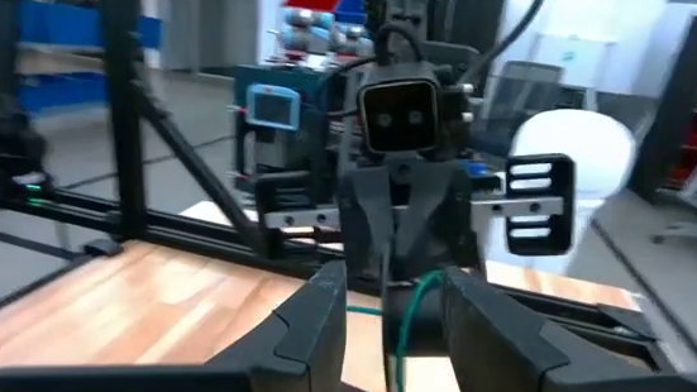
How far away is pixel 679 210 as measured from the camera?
360.0 cm

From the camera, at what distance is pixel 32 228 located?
2109 millimetres

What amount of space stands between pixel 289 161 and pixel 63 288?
2166mm

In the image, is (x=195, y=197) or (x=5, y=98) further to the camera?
(x=195, y=197)

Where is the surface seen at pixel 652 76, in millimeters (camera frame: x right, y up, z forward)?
(2996, 1180, 3974)

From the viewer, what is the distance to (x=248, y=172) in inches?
106.00

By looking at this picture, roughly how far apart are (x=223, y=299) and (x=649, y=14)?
15.951 ft

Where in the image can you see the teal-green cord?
(421, 290)

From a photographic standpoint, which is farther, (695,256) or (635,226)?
(635,226)

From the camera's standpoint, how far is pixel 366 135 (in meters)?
0.25

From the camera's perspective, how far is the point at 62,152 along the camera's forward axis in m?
3.18

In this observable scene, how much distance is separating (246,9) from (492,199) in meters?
5.88

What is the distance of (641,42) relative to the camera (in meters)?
3.91

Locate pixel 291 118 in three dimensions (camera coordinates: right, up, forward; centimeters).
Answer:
(-32.2, 44.2, 235.8)

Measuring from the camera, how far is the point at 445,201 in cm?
20.7

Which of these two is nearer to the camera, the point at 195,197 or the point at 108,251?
the point at 108,251

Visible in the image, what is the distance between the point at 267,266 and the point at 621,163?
147.1cm

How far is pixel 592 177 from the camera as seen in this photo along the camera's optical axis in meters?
1.52
